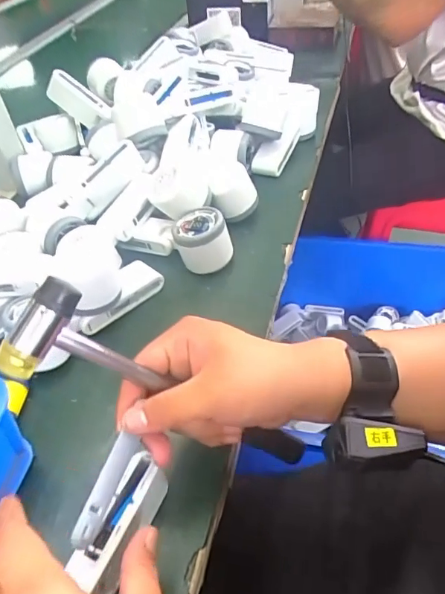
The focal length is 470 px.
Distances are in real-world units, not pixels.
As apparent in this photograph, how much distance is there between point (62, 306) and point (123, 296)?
0.214 meters

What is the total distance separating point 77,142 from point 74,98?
0.067 m

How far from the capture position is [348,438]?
31.5 centimetres

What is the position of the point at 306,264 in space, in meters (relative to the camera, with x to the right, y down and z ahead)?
(0.205, -0.079, 1.154)

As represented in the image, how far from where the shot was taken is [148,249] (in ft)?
1.793

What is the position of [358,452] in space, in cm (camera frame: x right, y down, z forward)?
(8.9, 10.2, 31.1)

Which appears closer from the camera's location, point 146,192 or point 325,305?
point 146,192

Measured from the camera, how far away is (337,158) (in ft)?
3.860

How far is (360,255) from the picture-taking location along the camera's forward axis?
1.125 metres

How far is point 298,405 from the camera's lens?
324mm

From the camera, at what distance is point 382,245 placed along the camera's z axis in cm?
108.7

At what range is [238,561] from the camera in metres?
0.518

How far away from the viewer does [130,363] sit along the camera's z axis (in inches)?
12.23

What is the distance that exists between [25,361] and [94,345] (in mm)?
41

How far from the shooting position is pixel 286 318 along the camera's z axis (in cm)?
124.8

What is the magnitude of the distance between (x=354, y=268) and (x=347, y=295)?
0.089m

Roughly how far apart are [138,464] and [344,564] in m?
0.239

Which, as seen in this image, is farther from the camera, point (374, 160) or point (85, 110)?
point (374, 160)

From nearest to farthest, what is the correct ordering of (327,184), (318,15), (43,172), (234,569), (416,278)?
(234,569) < (43,172) < (318,15) < (416,278) < (327,184)

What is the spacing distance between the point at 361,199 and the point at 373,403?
107.6 centimetres

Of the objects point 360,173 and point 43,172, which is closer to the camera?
point 43,172

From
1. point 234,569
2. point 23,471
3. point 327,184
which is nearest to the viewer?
point 23,471

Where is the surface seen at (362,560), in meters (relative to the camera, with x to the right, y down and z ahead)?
(0.122, 0.229, 0.411)
